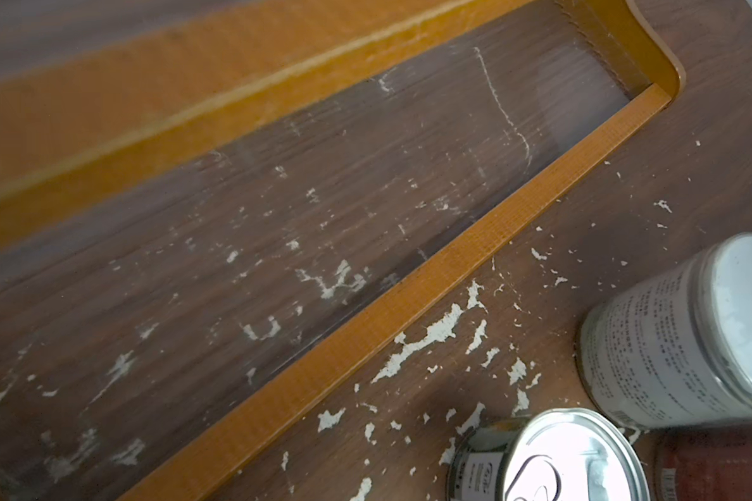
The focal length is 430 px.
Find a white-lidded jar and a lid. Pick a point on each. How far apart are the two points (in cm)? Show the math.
White-lidded jar: pixel (711, 346), depth ≈ 19.4 cm
Lid: pixel (575, 496), depth ≈ 18.3 cm
Difference across the image ≈ 8.8 cm
Depth difference = 19.4 - 18.3 = 1.1 cm
Straight-line distance = √(difference across the image² + depth difference²) = √(8.8² + 1.1²) = 8.9 cm
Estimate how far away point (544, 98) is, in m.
0.331
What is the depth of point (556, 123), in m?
0.327
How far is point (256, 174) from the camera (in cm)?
23.6
